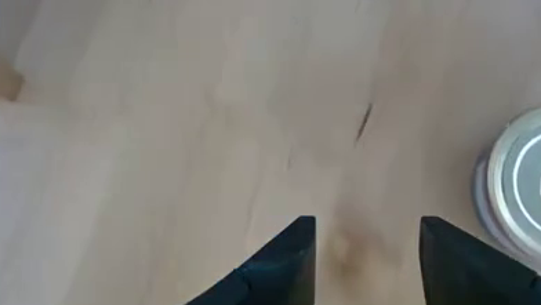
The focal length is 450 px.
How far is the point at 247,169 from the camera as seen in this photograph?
0.909ft

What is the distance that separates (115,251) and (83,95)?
10.4 cm

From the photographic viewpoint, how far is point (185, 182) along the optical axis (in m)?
0.28

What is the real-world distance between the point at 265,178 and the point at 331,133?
0.05 metres

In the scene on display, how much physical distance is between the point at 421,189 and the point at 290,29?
0.13 meters

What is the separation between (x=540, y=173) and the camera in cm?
21.1

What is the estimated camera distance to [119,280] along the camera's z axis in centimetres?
27.5

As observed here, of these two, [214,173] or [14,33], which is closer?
[214,173]

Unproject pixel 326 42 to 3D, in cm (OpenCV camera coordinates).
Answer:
(3.7, -7.1, 28.6)

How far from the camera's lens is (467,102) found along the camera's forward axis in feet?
0.87

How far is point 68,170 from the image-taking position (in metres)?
0.29

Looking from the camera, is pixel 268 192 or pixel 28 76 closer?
pixel 268 192

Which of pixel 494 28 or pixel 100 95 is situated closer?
pixel 494 28

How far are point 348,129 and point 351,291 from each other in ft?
0.32

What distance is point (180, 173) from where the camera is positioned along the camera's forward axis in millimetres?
283

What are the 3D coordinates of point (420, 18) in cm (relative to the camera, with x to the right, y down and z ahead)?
(9.6, -8.6, 27.9)

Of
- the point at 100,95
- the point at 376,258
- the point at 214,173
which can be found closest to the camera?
the point at 376,258

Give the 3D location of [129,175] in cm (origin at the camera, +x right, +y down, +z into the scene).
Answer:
(-8.7, 1.5, 28.8)

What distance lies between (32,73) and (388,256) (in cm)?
25.9

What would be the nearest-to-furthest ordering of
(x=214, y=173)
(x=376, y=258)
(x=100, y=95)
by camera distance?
1. (x=376, y=258)
2. (x=214, y=173)
3. (x=100, y=95)

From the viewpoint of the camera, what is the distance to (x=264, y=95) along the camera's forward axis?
28.5 centimetres

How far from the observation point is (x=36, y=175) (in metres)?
0.30

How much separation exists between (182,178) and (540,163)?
0.20m
